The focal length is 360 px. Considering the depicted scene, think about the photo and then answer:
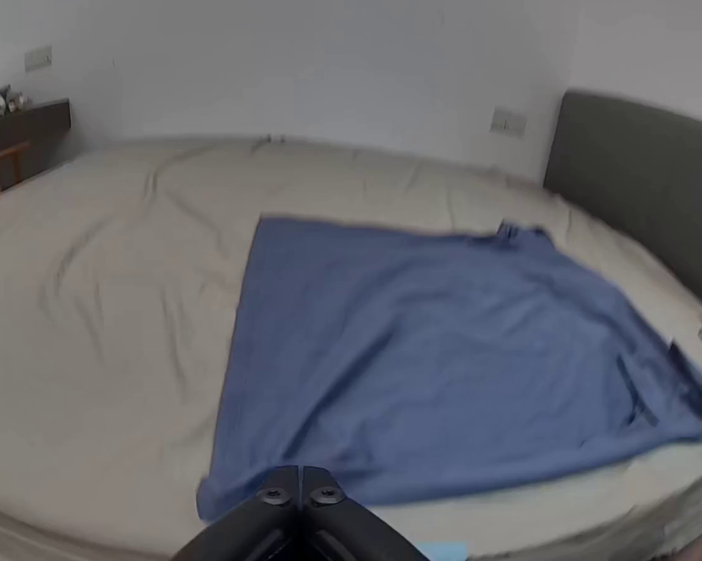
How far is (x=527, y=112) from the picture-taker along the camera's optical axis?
143.6cm

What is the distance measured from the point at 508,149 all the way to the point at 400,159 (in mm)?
597

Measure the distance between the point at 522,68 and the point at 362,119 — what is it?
30.73 inches

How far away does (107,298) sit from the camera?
368 millimetres

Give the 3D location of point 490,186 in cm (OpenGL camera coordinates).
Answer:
(50.3, 34.0, -121.1)

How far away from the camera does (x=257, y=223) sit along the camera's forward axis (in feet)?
1.983

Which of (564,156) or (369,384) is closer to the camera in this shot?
(369,384)

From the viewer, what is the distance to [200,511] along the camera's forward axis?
7.52 inches

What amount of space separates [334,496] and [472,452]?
0.750ft

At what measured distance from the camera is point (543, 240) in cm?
71.5

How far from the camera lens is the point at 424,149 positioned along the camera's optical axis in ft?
4.936

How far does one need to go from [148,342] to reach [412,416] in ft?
0.884

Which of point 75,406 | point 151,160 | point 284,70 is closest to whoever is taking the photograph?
point 75,406

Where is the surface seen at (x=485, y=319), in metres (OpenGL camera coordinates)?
(0.175, -0.047, -0.443)

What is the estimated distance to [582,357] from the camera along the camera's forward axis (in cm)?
40.2

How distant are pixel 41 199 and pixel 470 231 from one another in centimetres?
100.2

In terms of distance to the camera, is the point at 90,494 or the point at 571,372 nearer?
the point at 90,494

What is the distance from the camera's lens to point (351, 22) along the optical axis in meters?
1.207

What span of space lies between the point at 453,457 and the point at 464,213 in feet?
2.258

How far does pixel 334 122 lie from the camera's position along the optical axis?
55.70 inches

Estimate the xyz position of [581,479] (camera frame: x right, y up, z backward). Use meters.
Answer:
(0.212, -0.168, -0.245)

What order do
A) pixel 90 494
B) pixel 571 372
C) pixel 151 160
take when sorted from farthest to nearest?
pixel 151 160, pixel 571 372, pixel 90 494

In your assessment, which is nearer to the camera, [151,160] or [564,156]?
[151,160]
